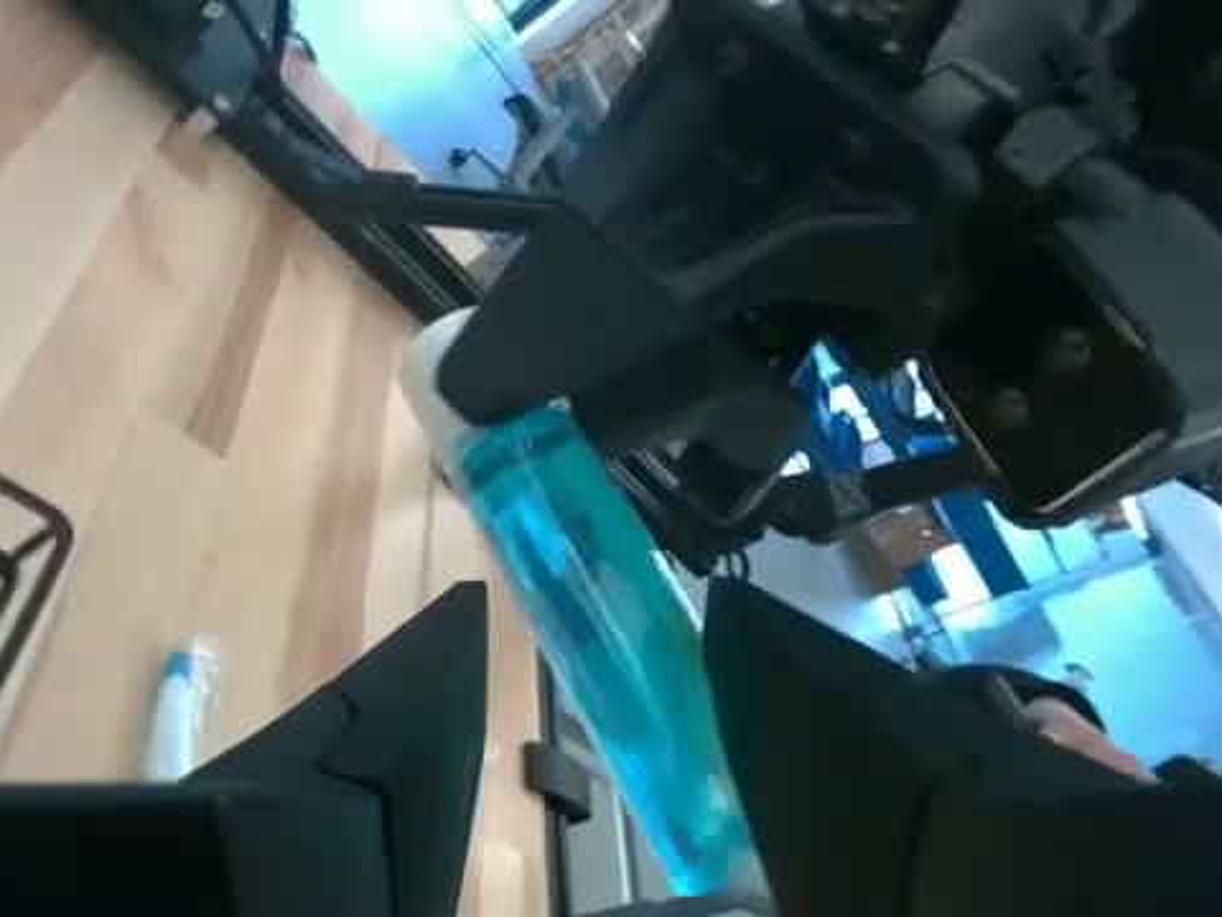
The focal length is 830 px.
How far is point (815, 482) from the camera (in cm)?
71.2
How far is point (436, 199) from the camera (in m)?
0.520
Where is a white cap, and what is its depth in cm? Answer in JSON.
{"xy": [441, 424], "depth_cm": 12.8}
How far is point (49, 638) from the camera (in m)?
0.265
